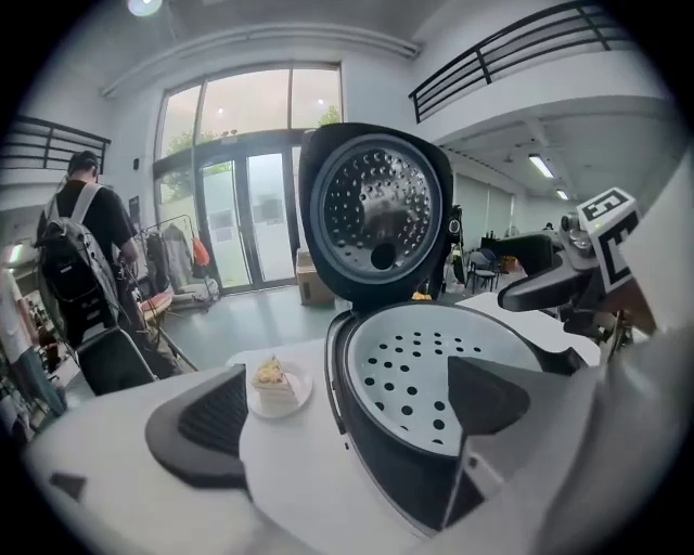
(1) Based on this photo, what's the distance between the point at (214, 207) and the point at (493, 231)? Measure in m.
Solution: Estimated: 6.71m.
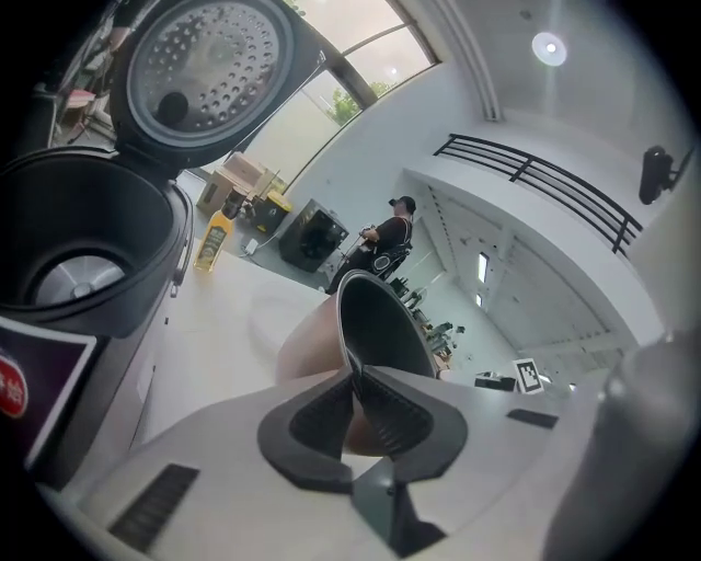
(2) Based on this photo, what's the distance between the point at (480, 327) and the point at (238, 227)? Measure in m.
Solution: Estimated: 6.89m.
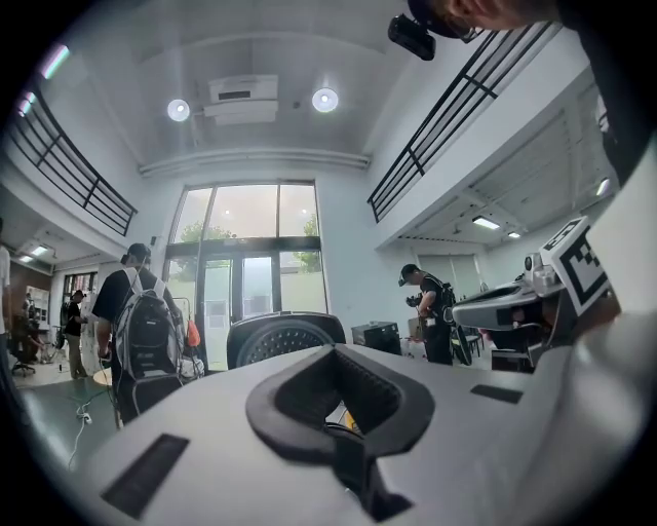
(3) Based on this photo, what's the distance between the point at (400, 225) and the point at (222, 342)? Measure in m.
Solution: Estimated: 3.90m.
